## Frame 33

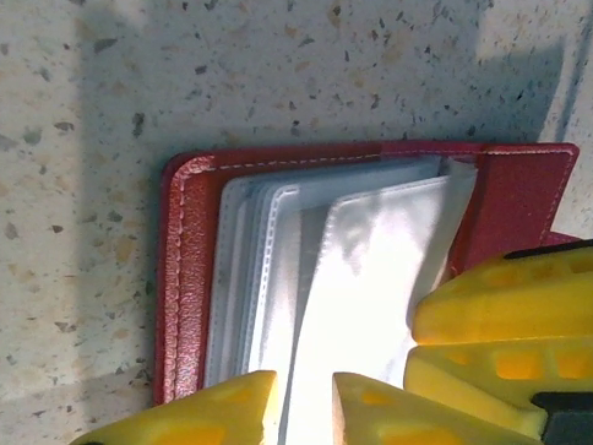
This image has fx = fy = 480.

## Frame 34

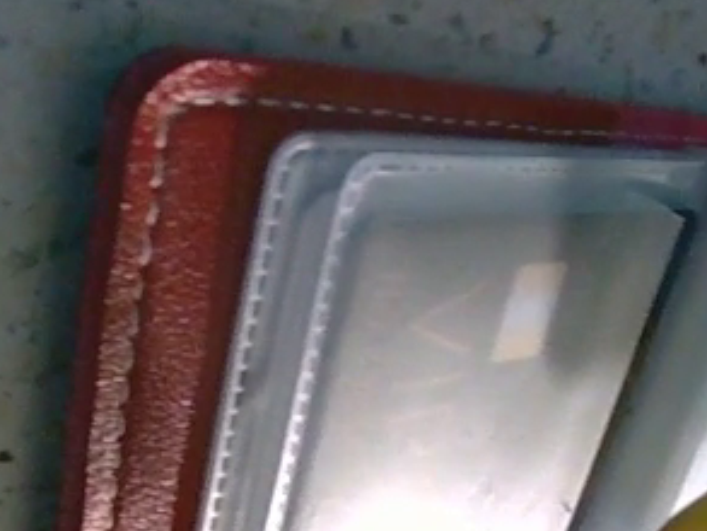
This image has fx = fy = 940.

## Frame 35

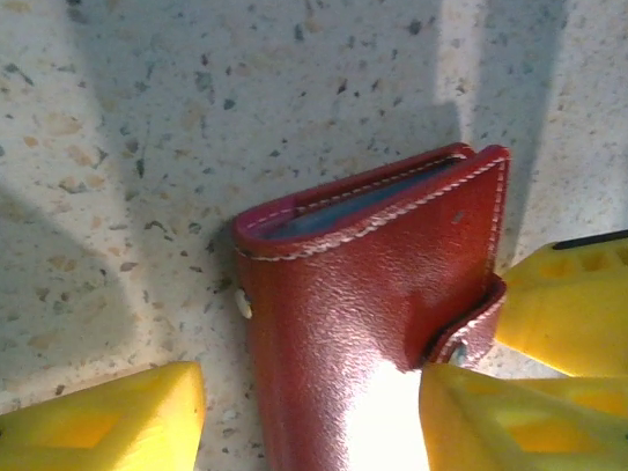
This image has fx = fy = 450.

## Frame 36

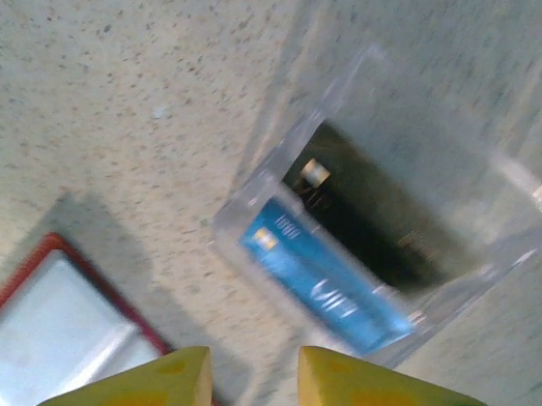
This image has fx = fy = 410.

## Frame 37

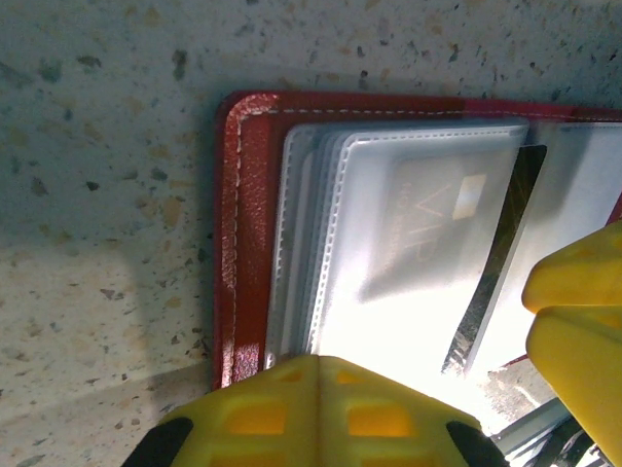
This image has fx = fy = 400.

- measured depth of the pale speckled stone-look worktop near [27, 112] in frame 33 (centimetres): 7
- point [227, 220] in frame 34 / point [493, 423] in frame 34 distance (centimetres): 5
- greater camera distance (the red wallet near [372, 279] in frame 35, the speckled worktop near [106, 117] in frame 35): red wallet
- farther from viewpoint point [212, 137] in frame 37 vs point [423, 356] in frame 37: point [423, 356] in frame 37
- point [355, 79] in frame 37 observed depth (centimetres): 8
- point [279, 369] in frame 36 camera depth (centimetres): 22
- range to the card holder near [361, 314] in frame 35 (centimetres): 10
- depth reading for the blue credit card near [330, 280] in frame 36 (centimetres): 19
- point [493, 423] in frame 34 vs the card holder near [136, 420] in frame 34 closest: card holder near [136, 420] in frame 34
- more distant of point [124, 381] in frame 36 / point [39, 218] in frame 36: point [39, 218] in frame 36
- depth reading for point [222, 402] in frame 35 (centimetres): 11
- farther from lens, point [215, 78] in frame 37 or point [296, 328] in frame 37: point [296, 328] in frame 37
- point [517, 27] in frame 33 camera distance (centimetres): 14
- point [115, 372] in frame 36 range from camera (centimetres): 23
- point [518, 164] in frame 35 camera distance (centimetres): 15
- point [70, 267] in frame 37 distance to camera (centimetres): 7
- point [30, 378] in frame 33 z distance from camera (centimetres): 9
